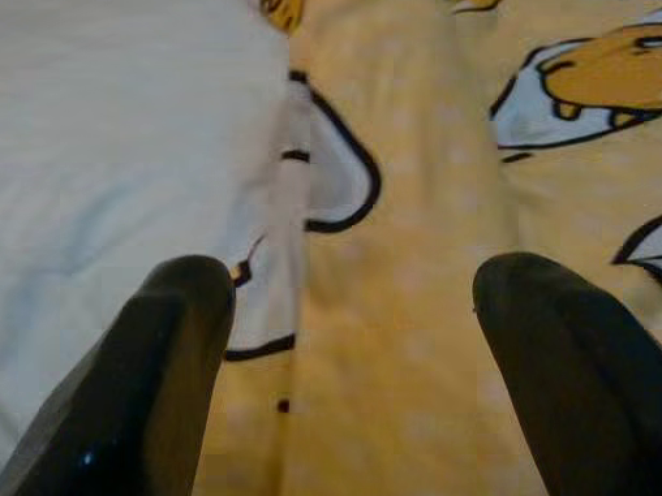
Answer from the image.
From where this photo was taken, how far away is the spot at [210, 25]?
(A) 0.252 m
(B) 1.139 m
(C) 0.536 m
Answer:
(C) 0.536 m
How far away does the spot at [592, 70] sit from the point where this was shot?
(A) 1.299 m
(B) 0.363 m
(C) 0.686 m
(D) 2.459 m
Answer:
(B) 0.363 m
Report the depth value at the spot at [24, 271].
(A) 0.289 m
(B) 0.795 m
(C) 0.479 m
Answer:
(A) 0.289 m
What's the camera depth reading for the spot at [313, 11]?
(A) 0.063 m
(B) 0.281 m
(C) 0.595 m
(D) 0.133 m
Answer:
(B) 0.281 m
